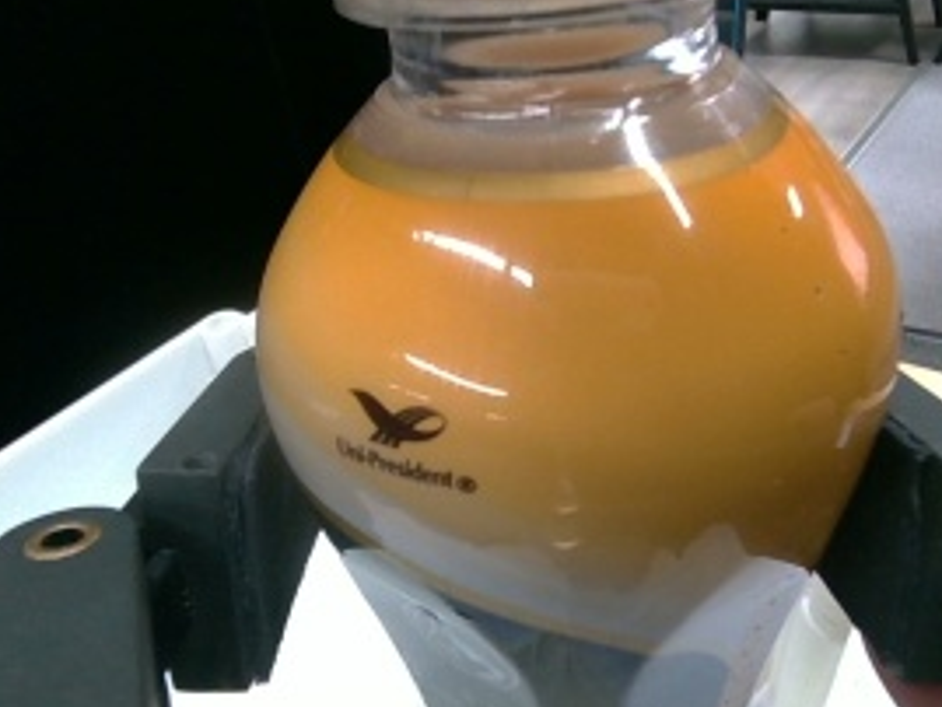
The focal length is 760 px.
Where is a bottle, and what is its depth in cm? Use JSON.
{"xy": [576, 313], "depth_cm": 6.0}
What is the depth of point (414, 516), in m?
0.066
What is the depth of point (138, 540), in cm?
6.7
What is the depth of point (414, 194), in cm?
6.5
